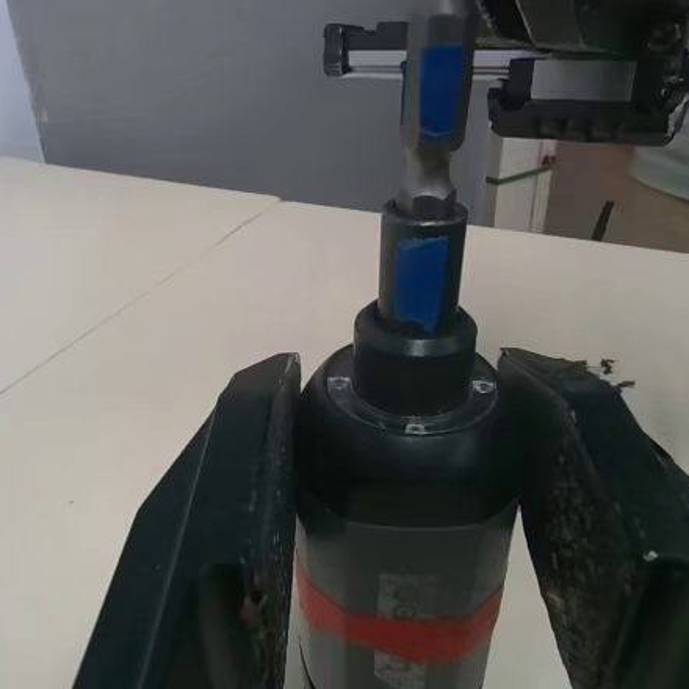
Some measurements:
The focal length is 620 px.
Operator: Report the depth value at the blue-marked stub at (420,265). Tell me briefly.
Robot: About 7.4 centimeters.
Operator: What size is the blue-marked stub at (420,265) along its longest edge? Tell me briefly.
Robot: Probably 1.1 centimeters.
